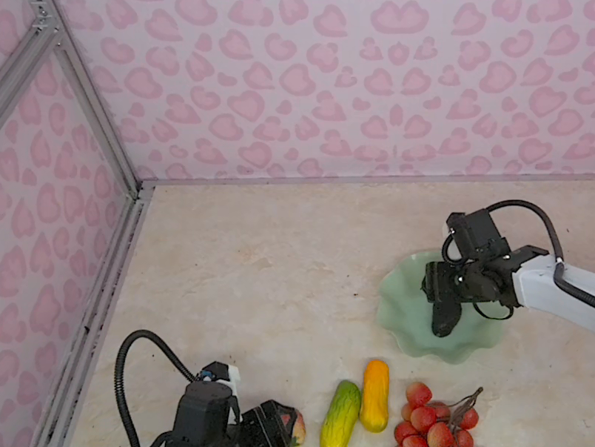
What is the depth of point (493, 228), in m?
0.797
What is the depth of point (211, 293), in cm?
105.6
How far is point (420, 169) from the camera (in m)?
1.256
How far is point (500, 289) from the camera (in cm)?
73.3
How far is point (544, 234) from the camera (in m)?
1.142
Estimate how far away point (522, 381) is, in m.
0.934
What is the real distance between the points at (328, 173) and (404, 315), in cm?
41.3
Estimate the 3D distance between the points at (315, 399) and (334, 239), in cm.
34.4
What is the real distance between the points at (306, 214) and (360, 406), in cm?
45.3
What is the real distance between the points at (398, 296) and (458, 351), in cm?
14.2
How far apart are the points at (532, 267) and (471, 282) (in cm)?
14.2
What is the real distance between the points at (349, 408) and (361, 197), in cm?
49.4
